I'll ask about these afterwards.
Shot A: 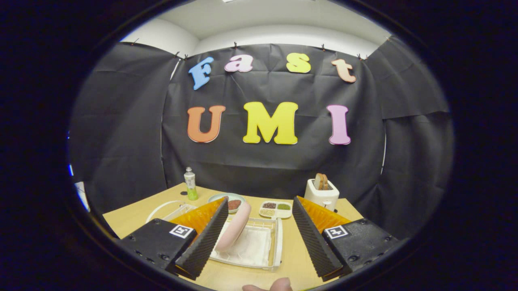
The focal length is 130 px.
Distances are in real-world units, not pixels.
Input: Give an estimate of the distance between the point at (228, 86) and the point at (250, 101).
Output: about 213 millimetres
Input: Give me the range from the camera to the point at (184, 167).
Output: about 843 millimetres
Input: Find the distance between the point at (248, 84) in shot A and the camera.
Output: about 770 millimetres
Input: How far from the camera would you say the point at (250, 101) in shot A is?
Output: about 779 millimetres
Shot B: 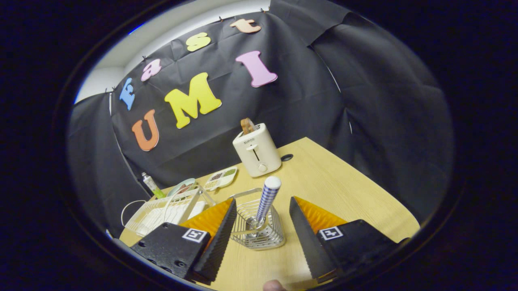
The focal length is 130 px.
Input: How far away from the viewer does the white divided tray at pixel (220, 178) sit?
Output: about 515 millimetres
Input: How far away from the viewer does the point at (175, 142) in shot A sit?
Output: about 833 millimetres
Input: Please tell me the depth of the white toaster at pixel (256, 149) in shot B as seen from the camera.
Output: about 392 millimetres
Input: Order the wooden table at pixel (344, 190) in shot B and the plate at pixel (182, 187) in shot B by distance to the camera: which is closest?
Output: the wooden table
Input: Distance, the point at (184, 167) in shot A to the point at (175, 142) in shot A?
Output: about 227 millimetres
